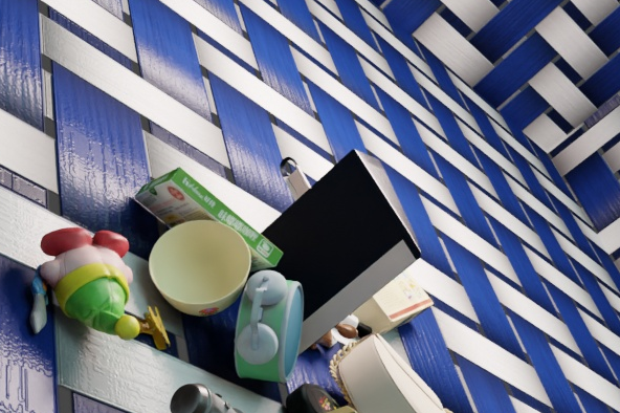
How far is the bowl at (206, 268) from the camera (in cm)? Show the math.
Opposite edges: (148, 268), (251, 268)
Real span ≈ 12.2 cm
Span in pixels = 251 - 148 = 103 px
Focal length ≈ 960 px
Distance from the camera = focal length × real span / span in pixels = 960 × 12.2 / 103 = 113.7 cm
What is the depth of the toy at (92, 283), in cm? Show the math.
Opposite edges: (29, 326), (141, 326)
Real span ≈ 11.3 cm
Span in pixels = 141 - 29 = 112 px
Distance from the camera = focal length × real span / span in pixels = 960 × 11.3 / 112 = 96.9 cm
